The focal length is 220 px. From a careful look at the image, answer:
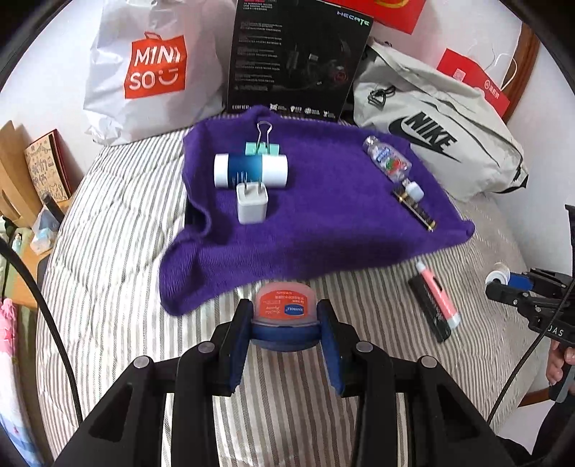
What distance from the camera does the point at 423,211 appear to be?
0.827 ft

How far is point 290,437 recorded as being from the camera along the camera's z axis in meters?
0.121

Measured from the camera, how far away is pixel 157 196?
216mm

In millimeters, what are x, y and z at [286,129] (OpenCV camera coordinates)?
(3, -167, 276)

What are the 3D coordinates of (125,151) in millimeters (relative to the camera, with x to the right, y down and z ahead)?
(-245, -152, 249)

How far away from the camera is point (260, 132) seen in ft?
0.775

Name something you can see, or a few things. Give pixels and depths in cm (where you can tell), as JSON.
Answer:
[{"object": "small orange-lidded balm jar", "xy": [285, 311], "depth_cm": 10.6}, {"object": "purple towel", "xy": [323, 230]}, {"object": "charger plug", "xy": [252, 203], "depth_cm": 18.9}]

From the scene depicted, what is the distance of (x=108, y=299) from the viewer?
0.493ft

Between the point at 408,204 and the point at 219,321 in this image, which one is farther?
the point at 408,204

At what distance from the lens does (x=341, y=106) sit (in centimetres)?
33.5

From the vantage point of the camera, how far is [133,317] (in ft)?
0.487

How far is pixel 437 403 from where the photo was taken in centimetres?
4.3

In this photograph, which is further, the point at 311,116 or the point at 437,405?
the point at 311,116

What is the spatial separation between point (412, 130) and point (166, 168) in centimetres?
39.0

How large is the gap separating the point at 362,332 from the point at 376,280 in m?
0.056

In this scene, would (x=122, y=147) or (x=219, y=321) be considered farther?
(x=122, y=147)

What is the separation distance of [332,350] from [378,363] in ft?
0.070

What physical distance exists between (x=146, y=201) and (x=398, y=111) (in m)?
0.409
